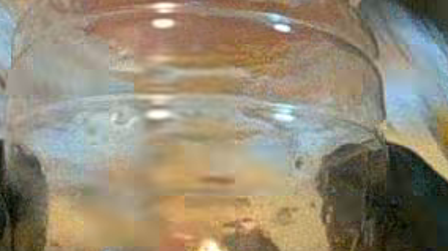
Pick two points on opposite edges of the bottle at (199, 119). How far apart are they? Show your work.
True span ≈ 5.1 cm
Edge pixels: (8, 119), (380, 119)
Span in the image = 380 - 8 = 372 px
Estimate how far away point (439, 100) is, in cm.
64.7
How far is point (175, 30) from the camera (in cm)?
7.9
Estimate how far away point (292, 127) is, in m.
0.079
